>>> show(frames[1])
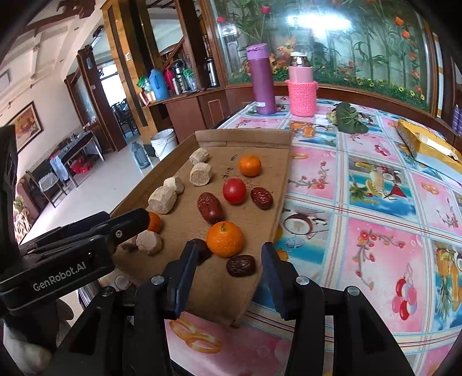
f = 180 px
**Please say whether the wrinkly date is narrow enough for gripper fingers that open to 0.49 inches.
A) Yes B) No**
B)

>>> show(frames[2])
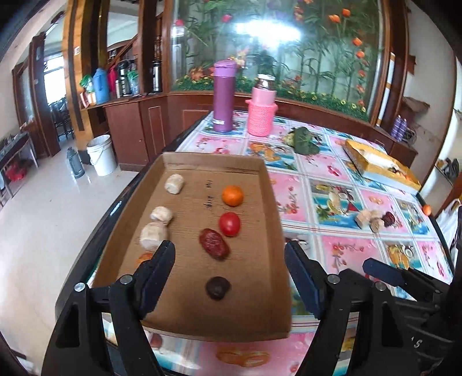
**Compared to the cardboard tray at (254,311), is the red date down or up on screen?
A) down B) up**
B)

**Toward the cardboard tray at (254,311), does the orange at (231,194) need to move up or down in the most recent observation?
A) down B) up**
A)

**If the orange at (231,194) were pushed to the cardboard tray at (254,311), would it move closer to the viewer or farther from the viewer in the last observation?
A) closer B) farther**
A)

